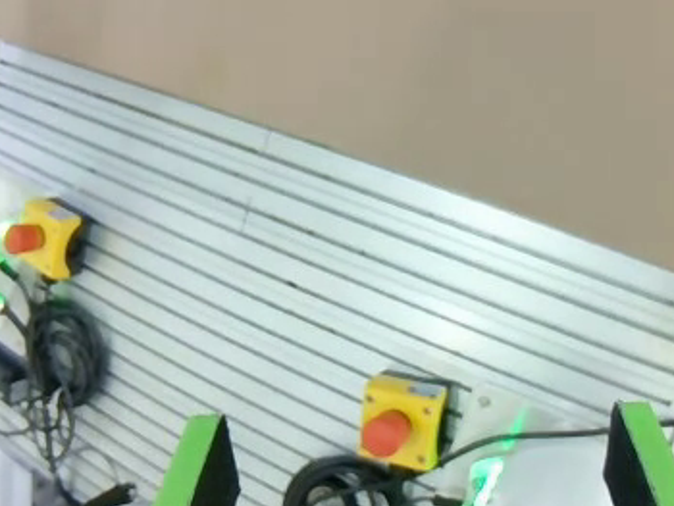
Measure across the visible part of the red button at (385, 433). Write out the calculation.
Actual size ≈ 4.5 cm
Opposite edges: (369, 450), (403, 416)
Size in pixels = √((403 − 369)² + (450 − 416)²) = 48 px
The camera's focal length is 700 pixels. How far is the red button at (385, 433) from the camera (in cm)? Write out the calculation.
Depth = focal length × actual size ÷ size in pixels = 700 × 4.5 ÷ 48 = 65.6 cm
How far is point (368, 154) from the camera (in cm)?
54.0
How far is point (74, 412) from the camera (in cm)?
85.9
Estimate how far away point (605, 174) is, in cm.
48.4
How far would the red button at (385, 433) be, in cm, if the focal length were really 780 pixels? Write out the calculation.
Depth = focal length × actual size ÷ size in pixels = 780 × 4.5 ÷ 48 = 73.1 cm
